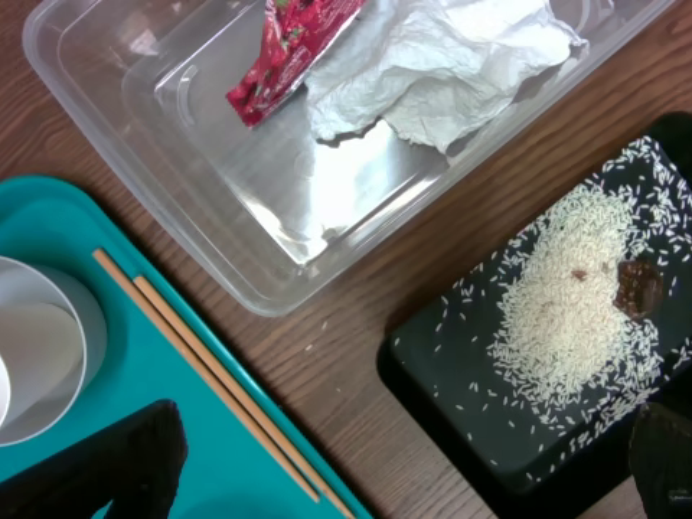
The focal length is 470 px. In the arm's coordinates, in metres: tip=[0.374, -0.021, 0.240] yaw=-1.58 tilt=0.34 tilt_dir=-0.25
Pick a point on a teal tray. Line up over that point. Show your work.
Teal tray: at (36, 222)
Going straight down, the gripper lands at: (379, 271)
Error right in the picture: about -0.235 m
Error up in the picture: about 0.036 m
Picture right, in the arm's axes = (cos(yaw), sin(yaw)) = (cos(-1.58), sin(-1.58)) = (-0.009, -1.000)
Picture up, in the arm's axes = (-sin(yaw), cos(yaw)) = (1.000, -0.009)
Move = error right * picture right + error up * picture up = -0.235 * (-0.009, -1.000) + 0.036 * (1.000, -0.009) = (0.038, 0.235) m
Target = tip + move = (0.374, -0.021) + (0.038, 0.235) = (0.412, 0.214) m
Length of the move = sqrt(0.038^2 + 0.235^2) = 0.238 m
Lined up to begin with (within 0.02 m)? 0.238 >= 0.02, so no
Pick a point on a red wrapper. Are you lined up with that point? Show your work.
Red wrapper: at (286, 62)
Going straight down, the gripper lands at: (379, 271)
Error right in the picture: about -0.057 m
Error up in the picture: about 0.134 m
Picture right, in the arm's axes = (cos(yaw), sin(yaw)) = (cos(-1.58), sin(-1.58)) = (-0.009, -1.000)
Picture up, in the arm's axes = (-sin(yaw), cos(yaw)) = (1.000, -0.009)
Move = error right * picture right + error up * picture up = -0.057 * (-0.009, -1.000) + 0.134 * (1.000, -0.009) = (0.135, 0.056) m
Target = tip + move = (0.374, -0.021) + (0.135, 0.056) = (0.509, 0.035) m
Length of the move = sqrt(0.135^2 + 0.056^2) = 0.146 m
Lined up (within 0.02 m)? 0.146 >= 0.02, so no
